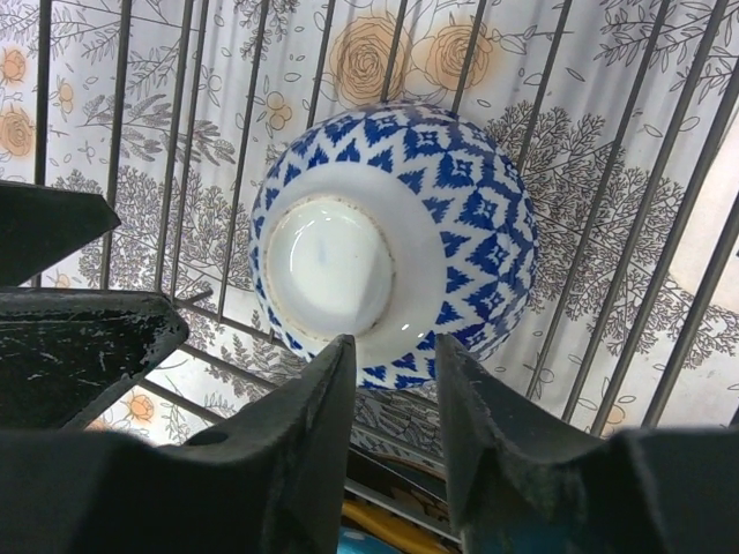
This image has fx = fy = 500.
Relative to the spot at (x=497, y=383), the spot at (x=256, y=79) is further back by 15 cm.
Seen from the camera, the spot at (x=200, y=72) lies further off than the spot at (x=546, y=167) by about 6 cm.
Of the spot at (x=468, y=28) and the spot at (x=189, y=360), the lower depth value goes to the spot at (x=468, y=28).
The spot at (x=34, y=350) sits 10 cm from the camera.
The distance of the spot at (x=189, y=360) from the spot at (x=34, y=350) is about 21 cm.
